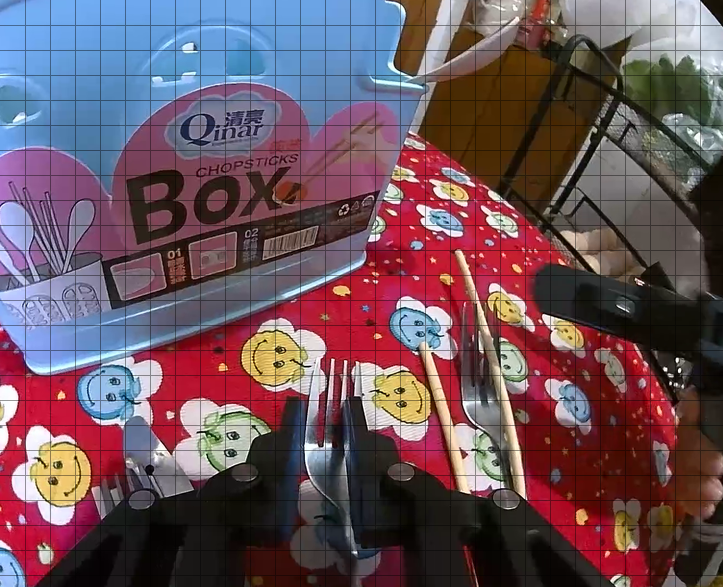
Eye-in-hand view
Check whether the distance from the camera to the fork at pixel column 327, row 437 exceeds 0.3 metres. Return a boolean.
false
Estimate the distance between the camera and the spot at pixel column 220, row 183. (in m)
0.094 metres
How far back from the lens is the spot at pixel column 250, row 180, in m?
0.100 metres
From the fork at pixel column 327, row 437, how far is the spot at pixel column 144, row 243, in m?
0.095 metres
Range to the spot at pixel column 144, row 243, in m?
0.091 metres
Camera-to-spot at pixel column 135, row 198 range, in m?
0.078 metres
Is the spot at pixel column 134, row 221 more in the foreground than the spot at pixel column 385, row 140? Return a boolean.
true
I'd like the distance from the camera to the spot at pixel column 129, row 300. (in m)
0.102 metres
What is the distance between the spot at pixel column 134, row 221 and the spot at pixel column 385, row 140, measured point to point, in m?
0.100 metres
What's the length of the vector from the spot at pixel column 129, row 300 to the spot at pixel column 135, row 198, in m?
0.043 metres
